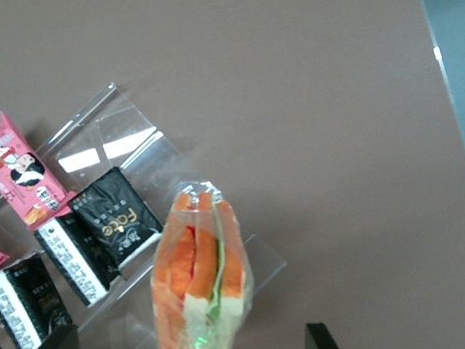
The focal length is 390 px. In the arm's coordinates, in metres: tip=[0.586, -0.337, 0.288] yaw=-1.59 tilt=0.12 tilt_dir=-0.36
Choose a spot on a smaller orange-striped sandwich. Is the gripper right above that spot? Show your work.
Smaller orange-striped sandwich: pixel (198, 291)
Where the gripper would land: (198, 297)
Error right in the picture: about 0.000 m
Error up in the picture: about 0.003 m
Picture right, in the arm's axes = (cos(yaw), sin(yaw)) = (cos(-1.59), sin(-1.59)) = (-0.019, -1.000)
Picture up, in the arm's axes = (-sin(yaw), cos(yaw)) = (1.000, -0.019)
Move = error right * picture right + error up * picture up = 0.000 * (-0.019, -1.000) + 0.003 * (1.000, -0.019) = (0.003, 0.000) m
Target = tip + move = (0.586, -0.337) + (0.003, 0.000) = (0.589, -0.337) m
Length of the move = sqrt(0.003^2 + 0.000^2) = 0.003 m
Lined up (within 0.02 m)? 0.003 < 0.02, so yes
